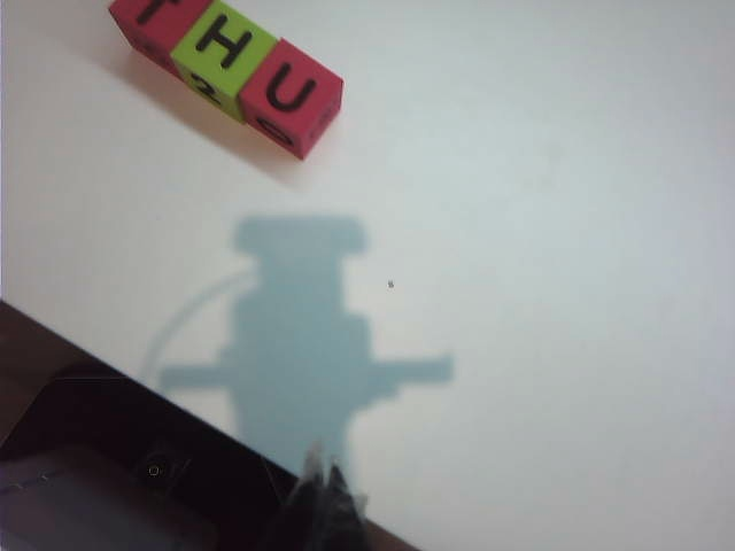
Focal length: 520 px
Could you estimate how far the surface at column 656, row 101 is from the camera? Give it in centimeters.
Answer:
43.1 cm
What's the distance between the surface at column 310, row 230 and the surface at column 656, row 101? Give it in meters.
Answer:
0.303 m
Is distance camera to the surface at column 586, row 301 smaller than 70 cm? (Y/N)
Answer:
Y
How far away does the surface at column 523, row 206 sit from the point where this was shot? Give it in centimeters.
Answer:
41.0 cm
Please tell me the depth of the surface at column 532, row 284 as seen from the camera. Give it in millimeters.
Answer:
404 mm
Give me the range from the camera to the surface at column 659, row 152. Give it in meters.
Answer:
0.427 m
